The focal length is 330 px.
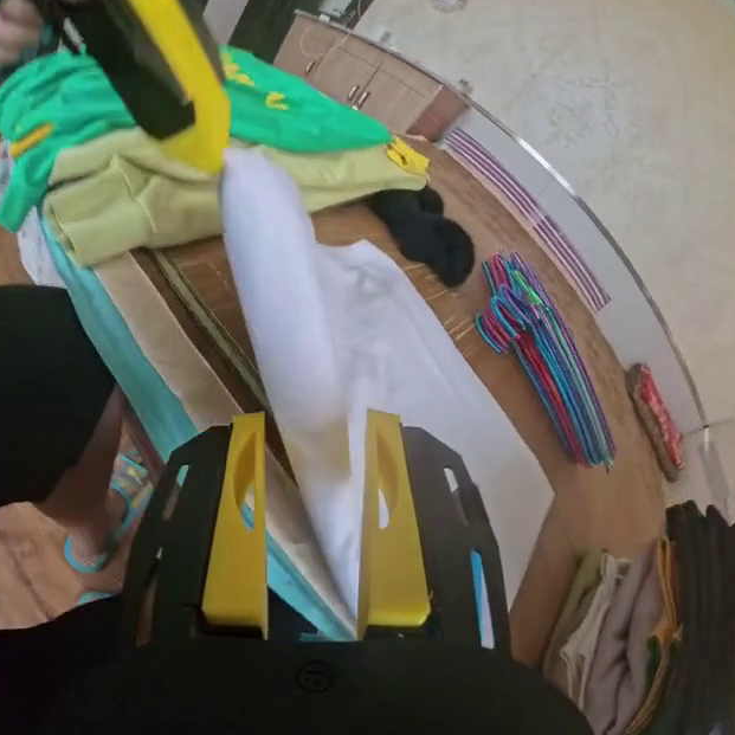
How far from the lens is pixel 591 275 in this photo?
177.0 centimetres

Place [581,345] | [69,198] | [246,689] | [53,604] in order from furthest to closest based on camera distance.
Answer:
[581,345] → [53,604] → [69,198] → [246,689]

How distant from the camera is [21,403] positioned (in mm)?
153

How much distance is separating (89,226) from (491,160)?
7.336ft

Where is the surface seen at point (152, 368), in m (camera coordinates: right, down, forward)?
(-0.147, -0.004, 0.198)

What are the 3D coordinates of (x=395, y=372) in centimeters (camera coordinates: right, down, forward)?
(2.9, 0.4, 34.3)

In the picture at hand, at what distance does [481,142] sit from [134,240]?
2244 millimetres

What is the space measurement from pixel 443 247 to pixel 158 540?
0.579 m

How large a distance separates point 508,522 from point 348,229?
1.476ft

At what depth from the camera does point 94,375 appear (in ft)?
0.710

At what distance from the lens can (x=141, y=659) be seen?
0.105 ft

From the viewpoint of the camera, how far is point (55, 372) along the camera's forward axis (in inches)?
7.10

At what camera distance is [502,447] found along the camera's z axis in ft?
1.333

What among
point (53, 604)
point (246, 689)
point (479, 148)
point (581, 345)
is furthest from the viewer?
point (479, 148)

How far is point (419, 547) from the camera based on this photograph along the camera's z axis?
0.069 metres

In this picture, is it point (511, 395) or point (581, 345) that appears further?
point (581, 345)

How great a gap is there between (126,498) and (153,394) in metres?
0.571

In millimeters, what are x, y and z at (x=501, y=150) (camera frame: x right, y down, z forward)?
(850, -1337, 1779)

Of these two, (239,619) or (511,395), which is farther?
(511,395)

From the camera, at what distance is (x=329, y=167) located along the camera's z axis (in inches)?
17.77

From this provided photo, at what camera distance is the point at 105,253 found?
0.703 feet

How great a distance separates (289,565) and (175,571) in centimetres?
15.1

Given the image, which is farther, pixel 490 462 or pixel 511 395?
pixel 511 395
